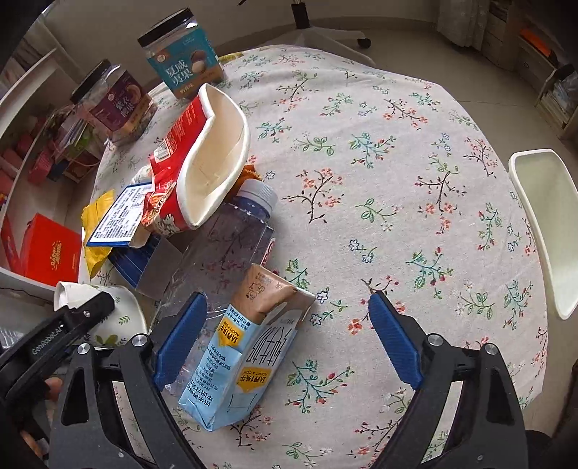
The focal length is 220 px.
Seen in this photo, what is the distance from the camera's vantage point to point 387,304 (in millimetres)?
95

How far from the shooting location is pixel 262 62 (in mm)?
291

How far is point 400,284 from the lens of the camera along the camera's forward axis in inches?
6.03

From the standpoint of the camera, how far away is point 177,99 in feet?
1.031

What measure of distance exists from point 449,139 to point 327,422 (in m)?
0.299

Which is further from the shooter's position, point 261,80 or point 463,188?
point 261,80

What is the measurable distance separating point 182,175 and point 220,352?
0.098 metres

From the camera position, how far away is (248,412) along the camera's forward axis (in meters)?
0.129

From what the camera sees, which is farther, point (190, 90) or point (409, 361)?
point (190, 90)

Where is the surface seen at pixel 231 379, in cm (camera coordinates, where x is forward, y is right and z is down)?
(10.8, -3.4, 8.4)

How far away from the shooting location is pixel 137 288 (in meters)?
0.156

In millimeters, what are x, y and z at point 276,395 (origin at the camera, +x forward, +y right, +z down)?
(143, -10, 126)

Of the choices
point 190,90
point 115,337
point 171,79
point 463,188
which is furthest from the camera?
point 190,90

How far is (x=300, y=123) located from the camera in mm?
228

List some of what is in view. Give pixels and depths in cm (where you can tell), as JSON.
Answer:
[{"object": "white chair", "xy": [542, 224]}, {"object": "bottle", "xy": [231, 245]}, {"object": "flattened blue milk carton", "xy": [246, 350], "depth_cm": 11.2}]

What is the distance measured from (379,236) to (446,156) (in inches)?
4.85

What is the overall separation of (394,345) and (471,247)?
13.9 cm

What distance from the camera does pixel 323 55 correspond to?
0.303 metres
